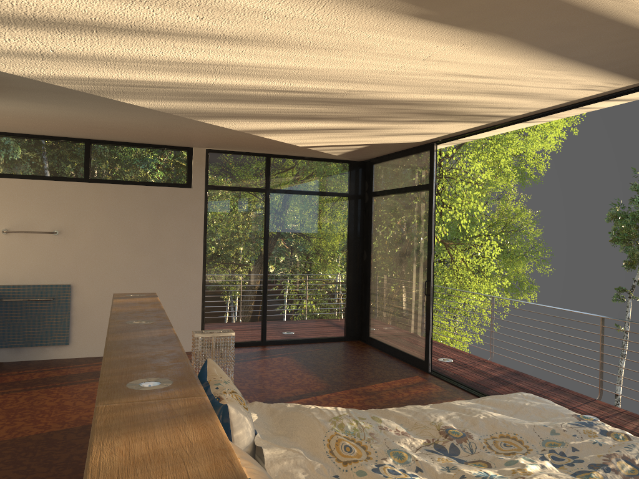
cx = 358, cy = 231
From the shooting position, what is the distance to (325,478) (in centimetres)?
192

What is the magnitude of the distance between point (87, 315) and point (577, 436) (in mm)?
5530

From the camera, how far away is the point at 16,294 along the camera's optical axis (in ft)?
19.5

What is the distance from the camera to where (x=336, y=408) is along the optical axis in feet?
8.41

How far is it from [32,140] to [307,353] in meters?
3.94

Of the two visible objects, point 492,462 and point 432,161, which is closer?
point 492,462

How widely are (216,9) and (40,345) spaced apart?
5893mm

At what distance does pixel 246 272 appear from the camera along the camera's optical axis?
705 cm

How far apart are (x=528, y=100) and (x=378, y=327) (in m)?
4.17

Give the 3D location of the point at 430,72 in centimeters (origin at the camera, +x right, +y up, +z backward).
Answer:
(32, 70, -241)

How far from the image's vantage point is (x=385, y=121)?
3.85 m

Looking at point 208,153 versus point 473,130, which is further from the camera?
point 208,153

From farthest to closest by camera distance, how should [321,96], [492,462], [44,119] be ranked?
[44,119], [321,96], [492,462]

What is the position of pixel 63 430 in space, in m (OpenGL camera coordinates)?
(-2.13, -1.44, -3.98)

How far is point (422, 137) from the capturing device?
5.33 m

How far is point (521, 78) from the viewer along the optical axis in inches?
111

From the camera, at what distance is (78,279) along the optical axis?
244 inches

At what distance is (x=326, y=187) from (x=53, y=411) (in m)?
4.19

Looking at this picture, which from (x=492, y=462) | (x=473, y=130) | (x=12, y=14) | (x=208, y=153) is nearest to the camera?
(x=12, y=14)

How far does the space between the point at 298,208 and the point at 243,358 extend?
2078mm

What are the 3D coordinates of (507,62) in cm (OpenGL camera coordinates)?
(65, 73, -239)

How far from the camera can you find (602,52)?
2.43 meters

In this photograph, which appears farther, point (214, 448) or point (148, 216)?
point (148, 216)
